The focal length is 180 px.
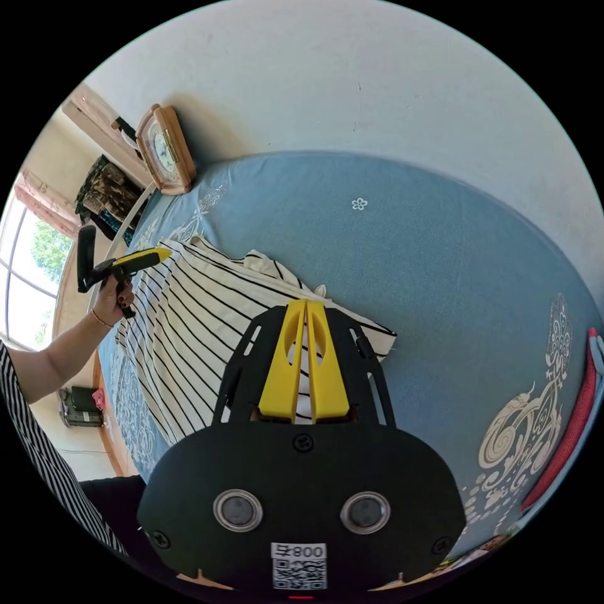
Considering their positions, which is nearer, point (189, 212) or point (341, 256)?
point (341, 256)

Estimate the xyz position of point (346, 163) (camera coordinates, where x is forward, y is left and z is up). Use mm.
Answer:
(287, -88, 297)

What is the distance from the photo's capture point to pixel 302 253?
0.871ft

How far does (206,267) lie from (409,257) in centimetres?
36.0

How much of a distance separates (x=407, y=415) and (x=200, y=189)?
0.812 m

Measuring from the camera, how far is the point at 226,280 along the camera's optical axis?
28.9 centimetres

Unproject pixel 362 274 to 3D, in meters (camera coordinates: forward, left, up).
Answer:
(0.226, -0.078, 0.044)

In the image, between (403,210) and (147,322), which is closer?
(403,210)

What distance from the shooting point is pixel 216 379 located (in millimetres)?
247

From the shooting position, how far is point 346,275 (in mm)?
233

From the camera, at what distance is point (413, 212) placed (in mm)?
218

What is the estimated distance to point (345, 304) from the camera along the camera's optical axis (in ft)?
0.737

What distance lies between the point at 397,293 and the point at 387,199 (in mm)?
164

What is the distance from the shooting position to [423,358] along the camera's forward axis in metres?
0.177

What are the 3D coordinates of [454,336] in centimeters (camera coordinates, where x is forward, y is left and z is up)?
(16.8, -18.5, -3.6)

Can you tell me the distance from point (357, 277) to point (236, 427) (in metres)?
0.218

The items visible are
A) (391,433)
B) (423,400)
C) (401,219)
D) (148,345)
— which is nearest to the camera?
(391,433)

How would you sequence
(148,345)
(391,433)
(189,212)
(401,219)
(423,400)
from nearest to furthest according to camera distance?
(391,433), (423,400), (401,219), (148,345), (189,212)

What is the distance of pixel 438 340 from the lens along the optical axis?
175 mm

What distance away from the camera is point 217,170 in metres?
0.486

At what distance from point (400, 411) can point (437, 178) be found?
1.252 feet

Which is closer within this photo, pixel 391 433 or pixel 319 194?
pixel 391 433

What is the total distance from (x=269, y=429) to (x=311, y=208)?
318 millimetres
